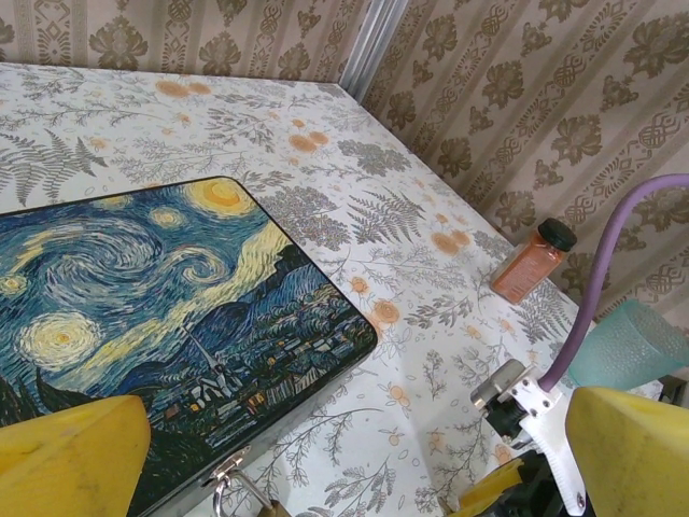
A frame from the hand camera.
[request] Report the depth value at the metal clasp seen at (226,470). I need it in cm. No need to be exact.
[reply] 20 centimeters.
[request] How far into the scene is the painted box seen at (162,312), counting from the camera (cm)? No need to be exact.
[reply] 22 centimeters.
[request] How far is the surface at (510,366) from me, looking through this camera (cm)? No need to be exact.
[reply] 26 centimeters.
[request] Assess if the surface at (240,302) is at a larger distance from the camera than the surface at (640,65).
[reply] No.
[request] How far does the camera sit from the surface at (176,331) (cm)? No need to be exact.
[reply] 22 centimeters.
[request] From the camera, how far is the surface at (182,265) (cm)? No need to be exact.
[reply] 25 centimeters.
